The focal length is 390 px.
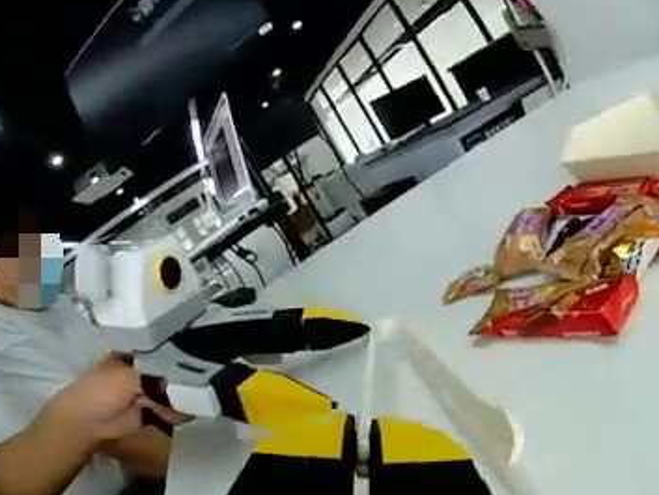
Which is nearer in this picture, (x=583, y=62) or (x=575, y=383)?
(x=575, y=383)

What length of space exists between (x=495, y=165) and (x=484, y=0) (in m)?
3.30

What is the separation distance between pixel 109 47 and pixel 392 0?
376.3 cm

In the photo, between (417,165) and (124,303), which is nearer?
(124,303)

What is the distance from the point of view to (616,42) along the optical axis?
1696mm

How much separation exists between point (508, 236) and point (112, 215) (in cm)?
530.6

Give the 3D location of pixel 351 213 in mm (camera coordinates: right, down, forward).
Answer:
(225, -336, 3936)

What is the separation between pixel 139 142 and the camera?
86.6cm

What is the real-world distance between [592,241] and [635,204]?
4.2 cm

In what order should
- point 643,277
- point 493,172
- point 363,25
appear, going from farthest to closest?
point 363,25 > point 493,172 > point 643,277

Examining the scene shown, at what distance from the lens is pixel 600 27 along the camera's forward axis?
172.7 centimetres

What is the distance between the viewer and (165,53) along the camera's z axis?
755 millimetres

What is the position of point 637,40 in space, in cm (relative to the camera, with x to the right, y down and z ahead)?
(184.4, -125.9, 158.2)

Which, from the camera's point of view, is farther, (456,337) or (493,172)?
(493,172)

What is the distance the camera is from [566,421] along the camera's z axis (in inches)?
4.46

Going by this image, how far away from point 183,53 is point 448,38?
11.291ft

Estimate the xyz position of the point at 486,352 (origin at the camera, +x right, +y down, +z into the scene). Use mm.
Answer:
(79, 54, 183)

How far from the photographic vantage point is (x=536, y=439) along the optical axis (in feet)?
0.38

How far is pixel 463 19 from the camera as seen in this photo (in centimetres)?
311.9

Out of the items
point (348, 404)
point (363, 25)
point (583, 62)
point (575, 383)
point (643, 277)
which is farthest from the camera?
point (363, 25)

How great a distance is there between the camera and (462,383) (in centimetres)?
17.2

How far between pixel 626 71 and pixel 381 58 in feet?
13.27

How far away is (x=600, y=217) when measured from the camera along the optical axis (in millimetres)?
187
